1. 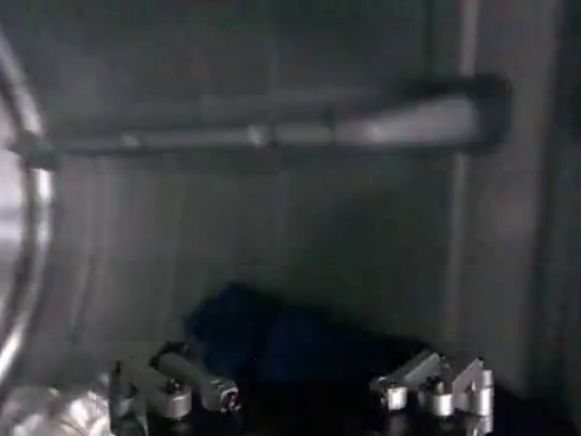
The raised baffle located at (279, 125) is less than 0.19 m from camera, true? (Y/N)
N
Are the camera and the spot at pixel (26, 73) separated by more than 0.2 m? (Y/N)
Y
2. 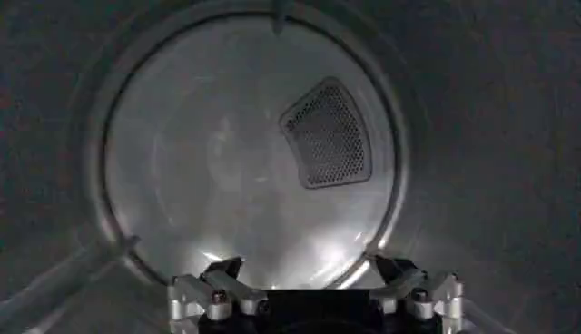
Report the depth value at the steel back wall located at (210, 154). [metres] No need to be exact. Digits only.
0.59
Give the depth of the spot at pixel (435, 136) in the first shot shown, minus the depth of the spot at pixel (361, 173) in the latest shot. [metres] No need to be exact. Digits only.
-0.35
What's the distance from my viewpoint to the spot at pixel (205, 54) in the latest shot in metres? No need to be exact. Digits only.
0.54
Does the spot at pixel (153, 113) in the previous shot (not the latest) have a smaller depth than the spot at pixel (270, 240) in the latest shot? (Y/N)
Y
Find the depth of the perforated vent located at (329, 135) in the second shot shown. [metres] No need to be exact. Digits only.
0.58
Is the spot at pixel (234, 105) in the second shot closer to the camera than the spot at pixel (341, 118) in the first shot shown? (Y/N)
N
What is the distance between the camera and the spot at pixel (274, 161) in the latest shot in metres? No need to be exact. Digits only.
0.60
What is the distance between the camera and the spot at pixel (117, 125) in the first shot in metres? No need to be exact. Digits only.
0.28
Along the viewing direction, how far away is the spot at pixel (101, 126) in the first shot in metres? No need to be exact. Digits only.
0.28
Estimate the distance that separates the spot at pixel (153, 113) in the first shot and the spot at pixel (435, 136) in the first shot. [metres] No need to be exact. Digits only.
0.19
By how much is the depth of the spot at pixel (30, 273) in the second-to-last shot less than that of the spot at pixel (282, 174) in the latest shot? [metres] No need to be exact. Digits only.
0.29
